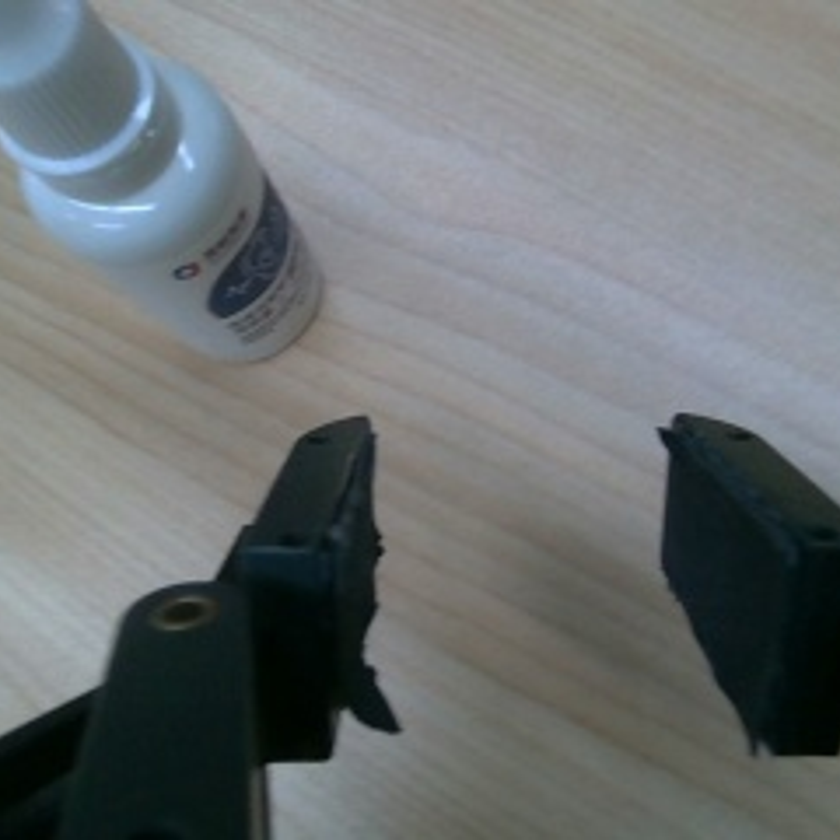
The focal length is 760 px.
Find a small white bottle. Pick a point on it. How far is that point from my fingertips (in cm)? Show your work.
Where the fingertips would meet: pixel (517, 464), depth ~ 11.2 cm
Small white bottle: pixel (162, 201), depth ~ 9.9 cm
Forward = object depth - fingertip depth = 9.9 - 11.2 = -1.3 cm
Right of the fingertips ~ -4.7 cm
Down from the fingertips ~ -3.5 cm
Straight-line distance = sqrt(forward**2 + right**2 + down**2) = sqrt((-1.3)**2 + (-4.7)**2 + (-3.5)**2) = 6.0 cm
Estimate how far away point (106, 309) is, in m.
0.15
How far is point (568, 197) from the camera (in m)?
0.15
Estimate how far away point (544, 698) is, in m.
0.13
